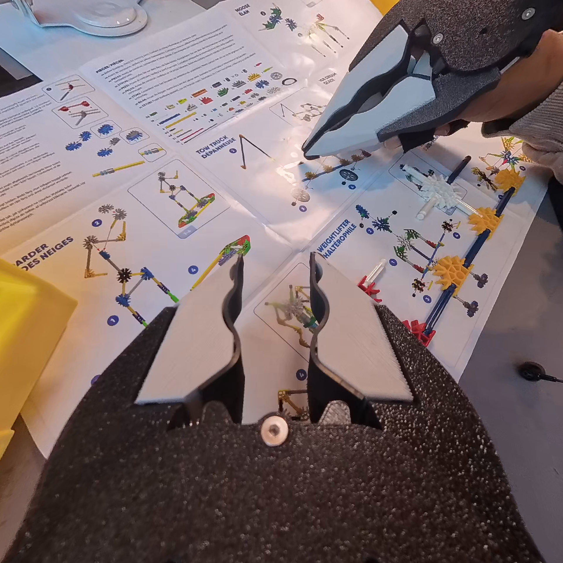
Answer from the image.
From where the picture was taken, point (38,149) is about 0.194 meters away.
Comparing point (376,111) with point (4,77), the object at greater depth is point (4,77).
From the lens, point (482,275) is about 0.203 meters away.
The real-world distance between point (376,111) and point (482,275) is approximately 0.161 meters.
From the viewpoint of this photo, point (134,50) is 0.257 meters away.
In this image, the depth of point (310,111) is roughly 0.261 meters.
